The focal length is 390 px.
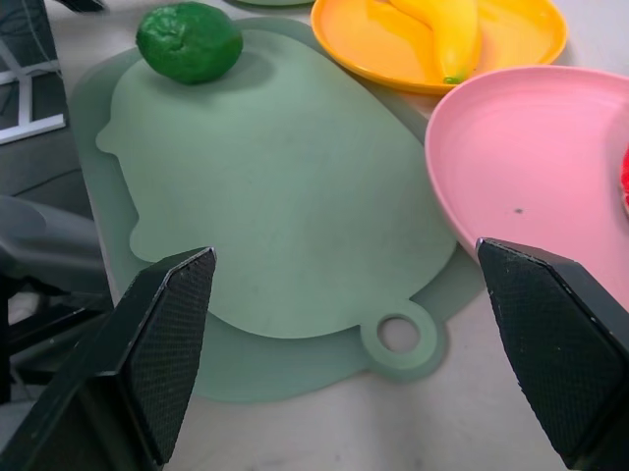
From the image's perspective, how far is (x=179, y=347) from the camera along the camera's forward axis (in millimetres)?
76

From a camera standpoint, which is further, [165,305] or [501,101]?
[501,101]

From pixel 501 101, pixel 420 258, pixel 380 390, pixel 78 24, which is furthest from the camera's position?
pixel 78 24

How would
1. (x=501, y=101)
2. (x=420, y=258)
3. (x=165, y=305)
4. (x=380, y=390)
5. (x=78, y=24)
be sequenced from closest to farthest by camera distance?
(x=165, y=305)
(x=380, y=390)
(x=420, y=258)
(x=501, y=101)
(x=78, y=24)

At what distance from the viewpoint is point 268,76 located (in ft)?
0.98

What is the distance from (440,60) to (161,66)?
202 millimetres

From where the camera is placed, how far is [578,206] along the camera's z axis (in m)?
0.21

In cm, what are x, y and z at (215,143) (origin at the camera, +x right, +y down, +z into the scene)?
(-6.2, -6.0, 25.8)

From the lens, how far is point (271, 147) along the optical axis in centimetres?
25.4

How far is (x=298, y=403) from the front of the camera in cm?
16.3

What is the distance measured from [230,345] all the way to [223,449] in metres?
0.04

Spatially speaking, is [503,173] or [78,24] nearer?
[503,173]

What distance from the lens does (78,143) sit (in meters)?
0.27

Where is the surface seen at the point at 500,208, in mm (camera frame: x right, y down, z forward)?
(105, -14, 212)

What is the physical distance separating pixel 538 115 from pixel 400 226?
0.13m

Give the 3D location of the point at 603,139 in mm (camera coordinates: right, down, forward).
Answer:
(183, -59, 239)

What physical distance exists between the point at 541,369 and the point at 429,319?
4.20 inches

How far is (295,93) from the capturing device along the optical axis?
0.29 metres

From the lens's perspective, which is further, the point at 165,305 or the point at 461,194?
the point at 461,194

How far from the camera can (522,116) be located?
0.824 ft

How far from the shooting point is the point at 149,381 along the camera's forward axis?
0.06 m

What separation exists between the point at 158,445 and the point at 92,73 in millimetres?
338

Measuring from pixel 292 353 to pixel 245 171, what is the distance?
12.0 cm
